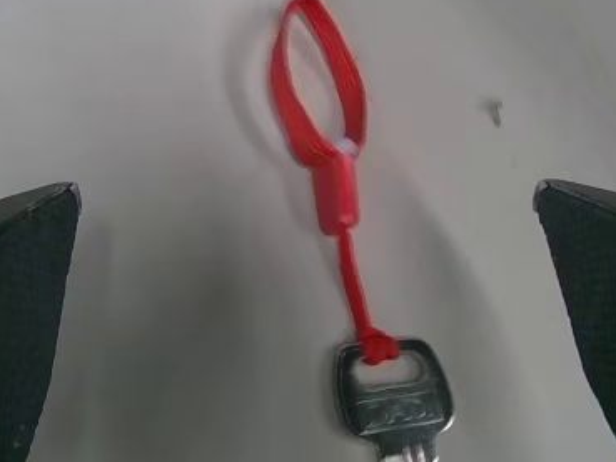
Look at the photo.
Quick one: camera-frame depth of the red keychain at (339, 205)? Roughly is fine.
151 mm.
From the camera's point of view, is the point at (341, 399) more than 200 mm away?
Nope.
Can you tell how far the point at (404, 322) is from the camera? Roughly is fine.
146 mm.
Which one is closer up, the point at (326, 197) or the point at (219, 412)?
The point at (219, 412).
